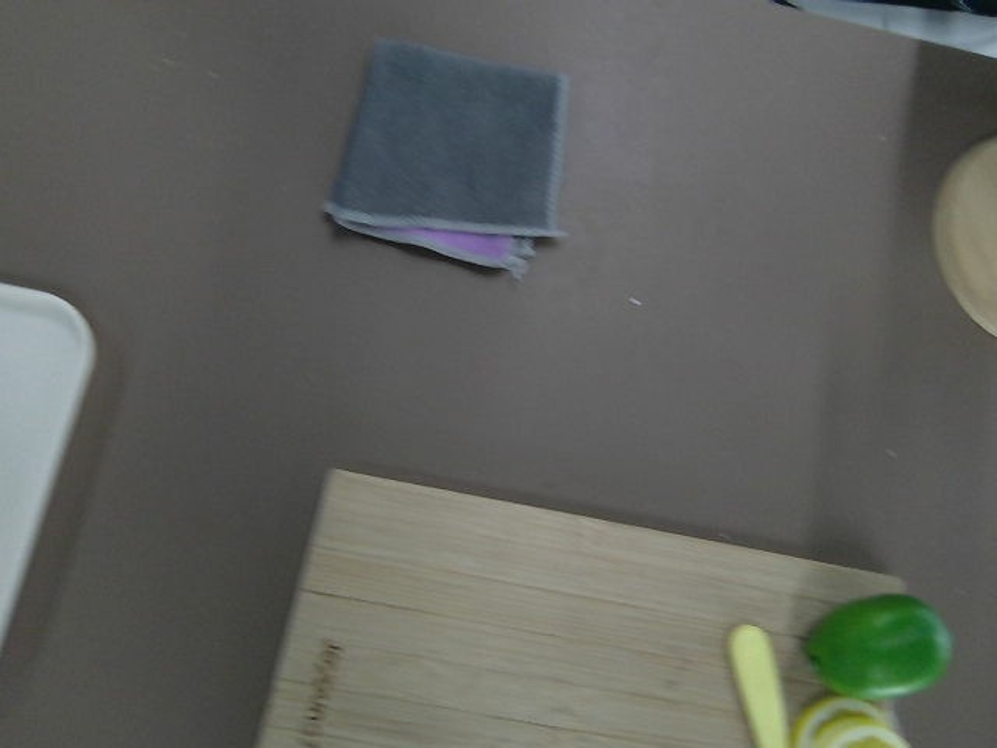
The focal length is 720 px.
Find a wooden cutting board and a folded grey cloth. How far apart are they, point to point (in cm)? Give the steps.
Wooden cutting board: pixel (547, 624), depth ≈ 38.3 cm
Folded grey cloth: pixel (452, 148), depth ≈ 43.3 cm
Difference across the image ≈ 27.4 cm
Depth difference = 43.3 - 38.3 = 5.0 cm
Straight-line distance = sqrt(difference across the image^2 + depth difference^2) = sqrt(27.4^2 + 5.0^2) = 27.9 cm
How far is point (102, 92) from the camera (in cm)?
42.4
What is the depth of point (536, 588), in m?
0.386
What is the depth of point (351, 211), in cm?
41.8
